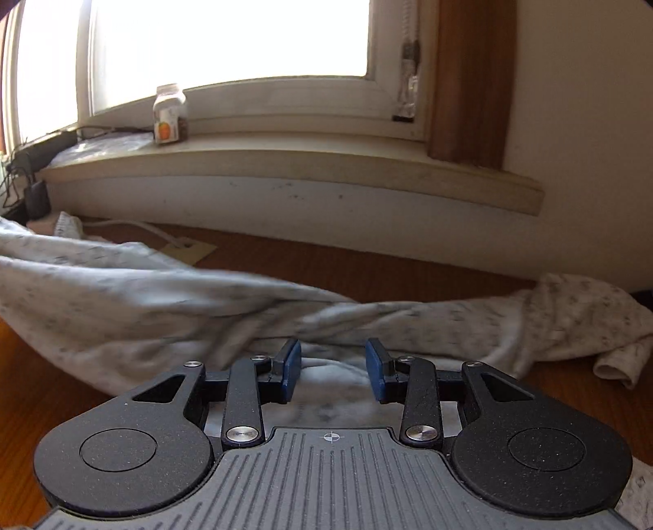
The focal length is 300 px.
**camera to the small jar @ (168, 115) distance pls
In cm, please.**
34.2 cm

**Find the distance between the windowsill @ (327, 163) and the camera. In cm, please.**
27.2 cm

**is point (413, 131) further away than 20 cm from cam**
yes

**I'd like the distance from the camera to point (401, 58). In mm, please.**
283 mm

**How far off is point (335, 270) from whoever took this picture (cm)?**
32.5 cm

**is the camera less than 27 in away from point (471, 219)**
yes

